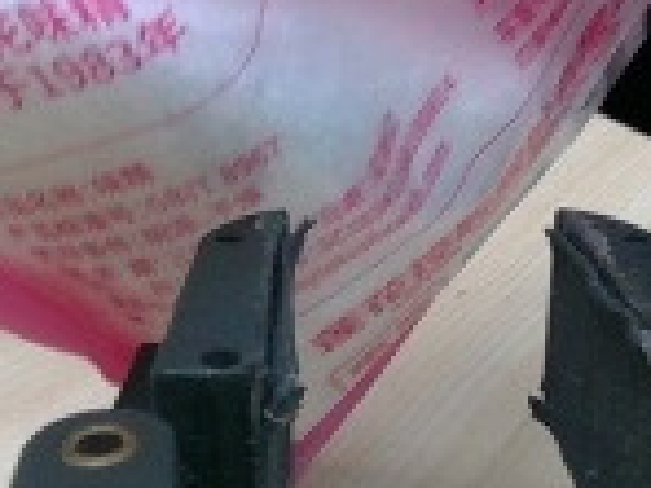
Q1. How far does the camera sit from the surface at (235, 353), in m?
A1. From the lens, the surface at (235, 353) is about 0.075 meters away.

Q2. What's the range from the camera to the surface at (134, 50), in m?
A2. The range from the camera to the surface at (134, 50) is 0.109 meters.

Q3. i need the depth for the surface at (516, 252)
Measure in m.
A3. In this image, the depth of the surface at (516, 252) is roughly 0.269 meters.

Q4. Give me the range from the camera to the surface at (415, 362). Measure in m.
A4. The surface at (415, 362) is at a depth of 0.224 meters.

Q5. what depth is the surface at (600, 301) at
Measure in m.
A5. Looking through the camera, the surface at (600, 301) is about 0.088 meters away.

